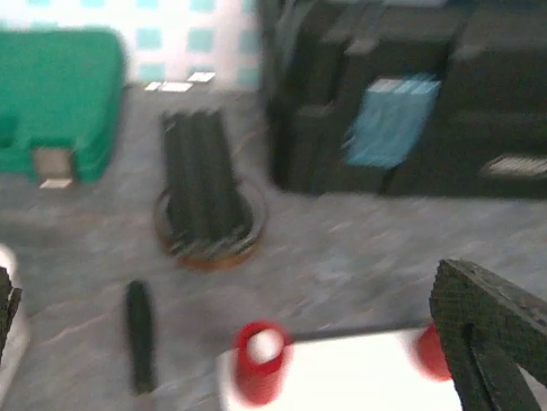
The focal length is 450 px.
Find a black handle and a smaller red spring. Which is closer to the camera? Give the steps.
Black handle: at (140, 321), depth ≈ 29.3 cm
Smaller red spring: at (257, 378), depth ≈ 22.5 cm
Depths: 22.5 < 29.3
Answer: smaller red spring
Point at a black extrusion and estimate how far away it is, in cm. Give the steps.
Position in the image: (208, 209)
Opposite edges: (167, 186), (236, 181)
Apparent size = √((236 - 167)² + (186 - 181)²) = 69 px
Physical size ≈ 5.5 cm
Distance from the camera = focal length × physical size / apparent size = 450 × 5.5 / 69 = 35.9 cm
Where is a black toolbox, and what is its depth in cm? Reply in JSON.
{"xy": [456, 79], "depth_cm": 29.9}
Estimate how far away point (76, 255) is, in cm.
34.3
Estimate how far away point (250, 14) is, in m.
0.494
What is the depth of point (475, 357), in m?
0.083
